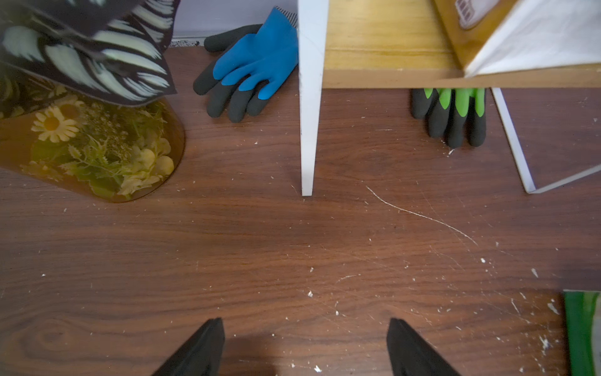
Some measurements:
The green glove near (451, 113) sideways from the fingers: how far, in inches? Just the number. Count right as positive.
+7.9
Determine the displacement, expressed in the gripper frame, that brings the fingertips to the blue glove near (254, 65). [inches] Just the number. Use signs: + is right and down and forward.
-2.5, -4.5, +10.7
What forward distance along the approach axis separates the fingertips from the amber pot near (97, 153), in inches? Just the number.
5.0
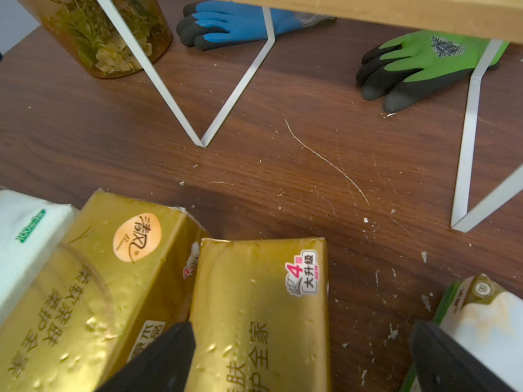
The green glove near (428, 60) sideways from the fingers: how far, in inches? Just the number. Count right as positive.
+6.3
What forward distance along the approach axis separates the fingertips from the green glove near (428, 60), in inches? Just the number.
10.7
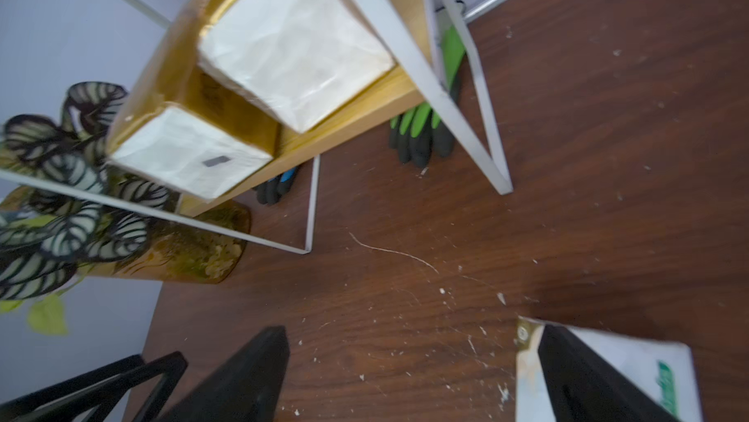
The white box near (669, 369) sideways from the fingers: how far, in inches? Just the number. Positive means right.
+5.5
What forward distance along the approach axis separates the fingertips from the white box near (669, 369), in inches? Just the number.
1.1
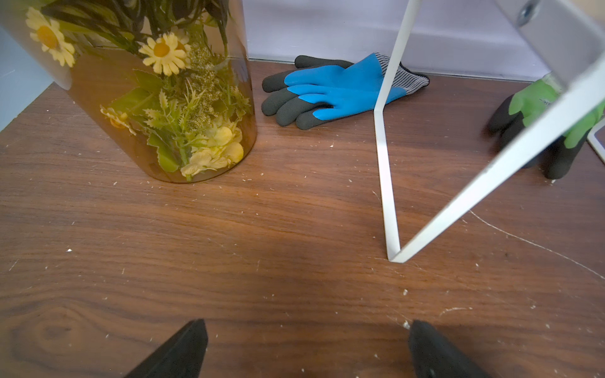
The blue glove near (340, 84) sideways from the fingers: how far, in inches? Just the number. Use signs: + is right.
+2.0
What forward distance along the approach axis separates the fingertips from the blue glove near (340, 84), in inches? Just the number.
10.4
